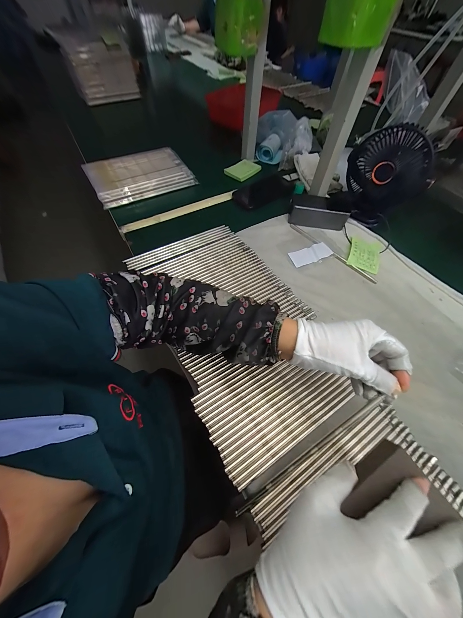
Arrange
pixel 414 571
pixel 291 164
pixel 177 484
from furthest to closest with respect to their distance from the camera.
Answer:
pixel 291 164 → pixel 177 484 → pixel 414 571

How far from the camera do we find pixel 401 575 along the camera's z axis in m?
0.149

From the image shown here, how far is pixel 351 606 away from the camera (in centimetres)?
15.0

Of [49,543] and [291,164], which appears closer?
[49,543]

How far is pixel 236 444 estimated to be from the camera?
28.8 cm

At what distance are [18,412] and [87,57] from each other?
4.941ft

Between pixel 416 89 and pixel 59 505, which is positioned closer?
pixel 59 505

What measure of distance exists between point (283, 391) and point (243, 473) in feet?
0.376

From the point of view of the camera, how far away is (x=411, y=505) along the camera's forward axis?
17.2 centimetres

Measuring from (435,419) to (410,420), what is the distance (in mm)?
40

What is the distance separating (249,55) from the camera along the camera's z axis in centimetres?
50.3

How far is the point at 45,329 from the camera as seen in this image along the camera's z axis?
181 millimetres

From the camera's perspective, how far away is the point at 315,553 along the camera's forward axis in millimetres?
159

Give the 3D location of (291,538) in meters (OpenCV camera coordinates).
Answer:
(0.047, 0.182, 0.175)

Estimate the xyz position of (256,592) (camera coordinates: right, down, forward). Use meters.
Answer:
(0.020, 0.219, 0.171)

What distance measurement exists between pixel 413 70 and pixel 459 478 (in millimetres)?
923

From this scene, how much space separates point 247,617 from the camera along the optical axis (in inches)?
6.37

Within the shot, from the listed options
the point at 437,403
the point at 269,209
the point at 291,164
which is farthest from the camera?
the point at 291,164

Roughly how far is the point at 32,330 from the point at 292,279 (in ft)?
1.298

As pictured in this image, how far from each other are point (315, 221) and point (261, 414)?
449mm

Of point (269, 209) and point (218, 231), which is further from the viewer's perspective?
point (269, 209)

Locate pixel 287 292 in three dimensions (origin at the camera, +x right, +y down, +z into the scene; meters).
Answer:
(0.108, -0.032, 0.425)

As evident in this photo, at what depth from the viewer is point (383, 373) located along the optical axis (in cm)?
22.2
